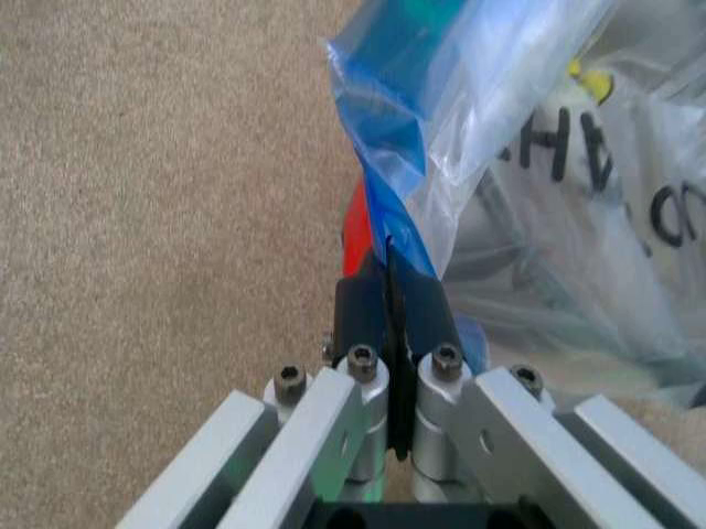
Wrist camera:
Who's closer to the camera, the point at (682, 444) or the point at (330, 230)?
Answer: the point at (330, 230)
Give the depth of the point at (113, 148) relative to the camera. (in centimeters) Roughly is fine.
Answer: 35 centimetres
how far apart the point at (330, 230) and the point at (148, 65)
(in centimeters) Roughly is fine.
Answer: 24 centimetres
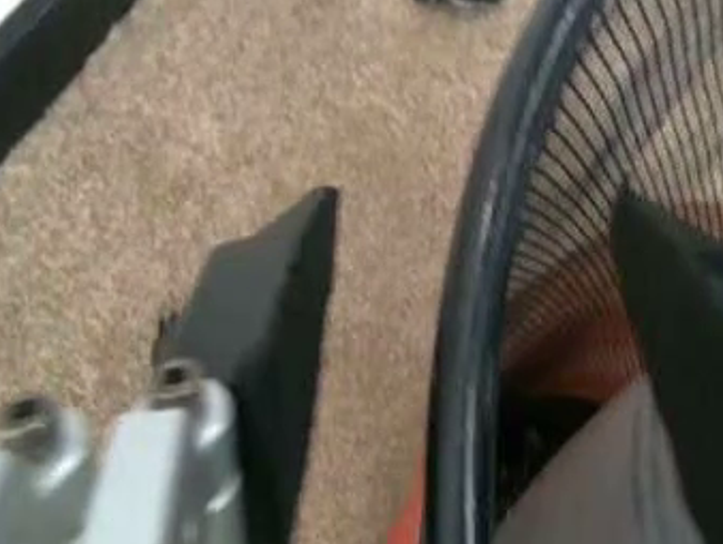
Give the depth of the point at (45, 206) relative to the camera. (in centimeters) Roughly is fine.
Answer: 37 centimetres
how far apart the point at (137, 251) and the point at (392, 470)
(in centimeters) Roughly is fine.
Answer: 16 centimetres
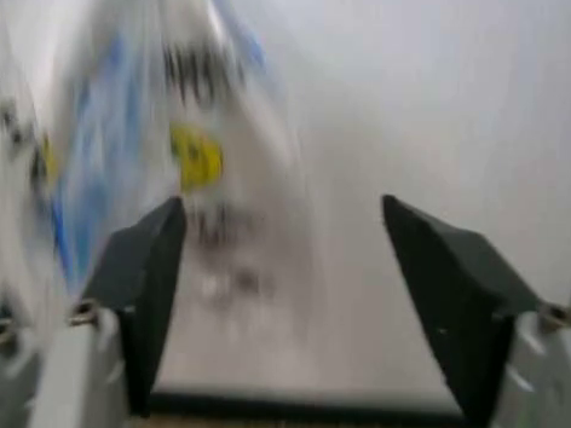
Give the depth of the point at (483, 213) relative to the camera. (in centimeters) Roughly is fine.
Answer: 51 centimetres
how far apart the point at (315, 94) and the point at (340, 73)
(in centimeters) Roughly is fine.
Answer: 3 centimetres
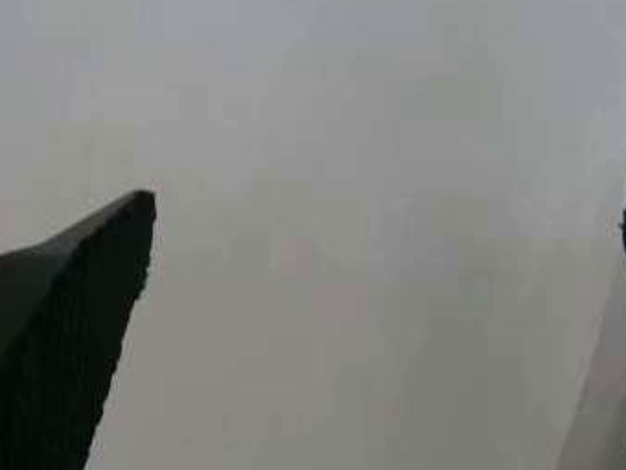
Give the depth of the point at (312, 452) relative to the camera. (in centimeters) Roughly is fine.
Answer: 58 centimetres
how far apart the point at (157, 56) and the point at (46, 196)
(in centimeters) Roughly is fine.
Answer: 16 centimetres
